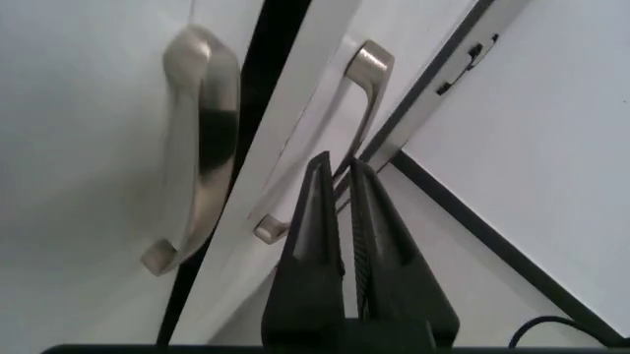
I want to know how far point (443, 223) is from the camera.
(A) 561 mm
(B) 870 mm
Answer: (B) 870 mm
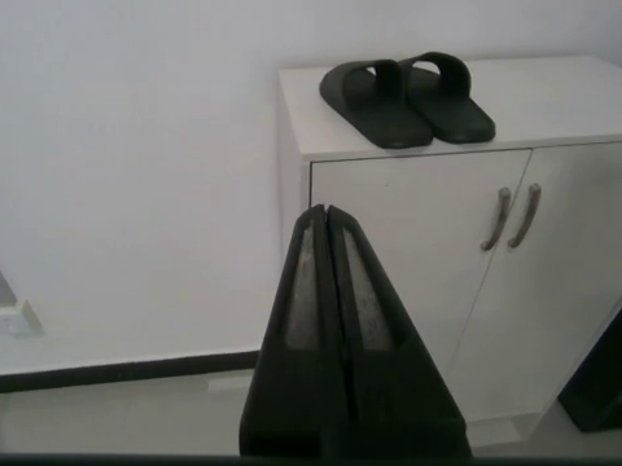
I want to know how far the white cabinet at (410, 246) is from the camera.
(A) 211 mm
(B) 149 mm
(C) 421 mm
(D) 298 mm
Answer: (C) 421 mm
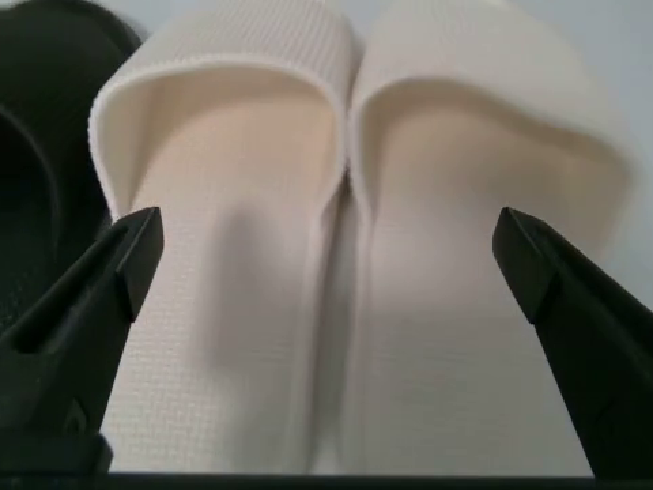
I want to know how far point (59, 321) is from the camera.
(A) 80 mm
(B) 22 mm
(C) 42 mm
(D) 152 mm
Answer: (A) 80 mm
